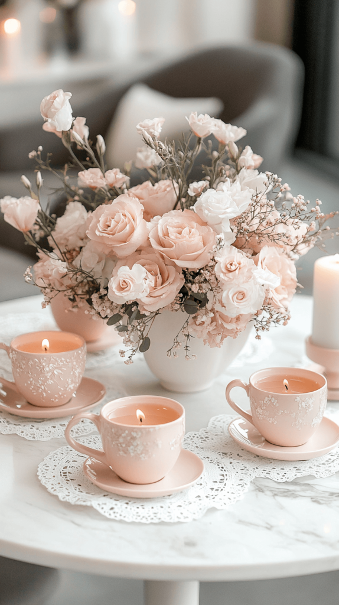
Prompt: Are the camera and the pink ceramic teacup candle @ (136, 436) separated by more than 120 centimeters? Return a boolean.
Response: false

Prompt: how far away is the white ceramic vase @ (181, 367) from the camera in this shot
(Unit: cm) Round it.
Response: roughly 111 centimeters

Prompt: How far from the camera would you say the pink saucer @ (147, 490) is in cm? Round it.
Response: roughly 89 centimeters

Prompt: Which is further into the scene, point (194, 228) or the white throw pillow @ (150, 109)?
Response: the white throw pillow @ (150, 109)

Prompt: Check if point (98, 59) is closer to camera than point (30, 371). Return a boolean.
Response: false

